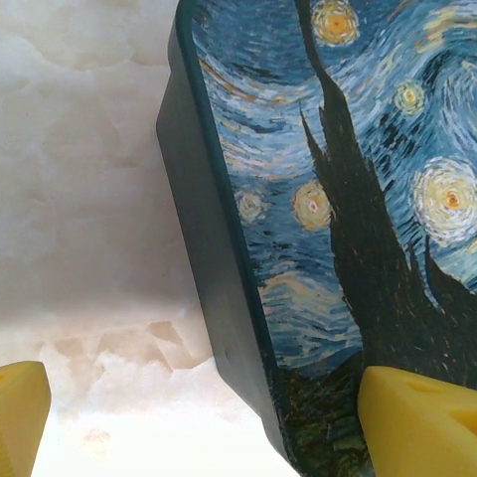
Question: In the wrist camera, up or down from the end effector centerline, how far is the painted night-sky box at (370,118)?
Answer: up 5.7 centimeters

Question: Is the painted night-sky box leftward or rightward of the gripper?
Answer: right

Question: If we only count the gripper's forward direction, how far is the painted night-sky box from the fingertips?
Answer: roughly 3.2 centimeters

